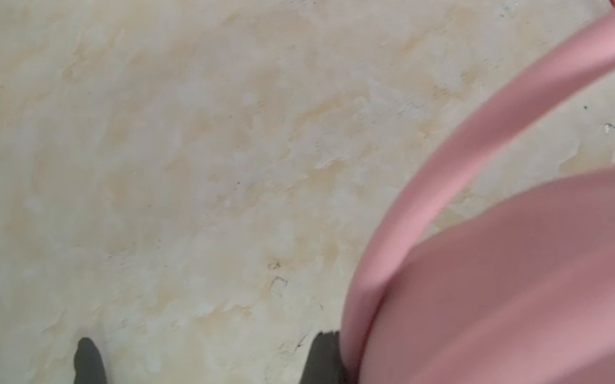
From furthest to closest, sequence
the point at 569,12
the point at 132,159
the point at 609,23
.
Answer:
the point at 132,159, the point at 569,12, the point at 609,23

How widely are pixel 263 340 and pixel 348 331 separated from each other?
1.097 ft

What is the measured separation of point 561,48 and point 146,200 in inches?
17.43

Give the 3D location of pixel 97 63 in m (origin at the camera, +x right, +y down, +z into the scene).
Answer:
(-0.217, -0.128, 0.502)

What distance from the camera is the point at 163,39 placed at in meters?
0.483

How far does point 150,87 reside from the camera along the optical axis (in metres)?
0.479

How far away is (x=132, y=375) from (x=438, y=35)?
372 mm

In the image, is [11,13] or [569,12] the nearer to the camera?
[569,12]

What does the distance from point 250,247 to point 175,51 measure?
0.658 ft

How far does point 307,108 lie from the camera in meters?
0.427

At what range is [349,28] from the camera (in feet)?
1.396

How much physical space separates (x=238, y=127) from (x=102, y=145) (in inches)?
5.59

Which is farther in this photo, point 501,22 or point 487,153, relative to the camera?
point 501,22

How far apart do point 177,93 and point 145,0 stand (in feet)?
0.373

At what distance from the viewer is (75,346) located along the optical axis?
0.461 meters

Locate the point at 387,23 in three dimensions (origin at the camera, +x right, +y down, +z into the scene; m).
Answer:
(0.074, -0.146, 0.415)

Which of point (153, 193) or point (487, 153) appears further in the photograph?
point (153, 193)

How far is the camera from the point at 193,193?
0.448m

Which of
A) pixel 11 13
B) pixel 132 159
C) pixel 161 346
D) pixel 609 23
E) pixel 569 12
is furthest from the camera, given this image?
pixel 11 13

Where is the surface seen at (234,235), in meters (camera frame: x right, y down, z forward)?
(-0.060, 0.030, 0.432)

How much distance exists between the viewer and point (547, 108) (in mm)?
60

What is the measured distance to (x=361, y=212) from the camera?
40.1cm

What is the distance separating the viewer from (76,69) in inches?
20.00
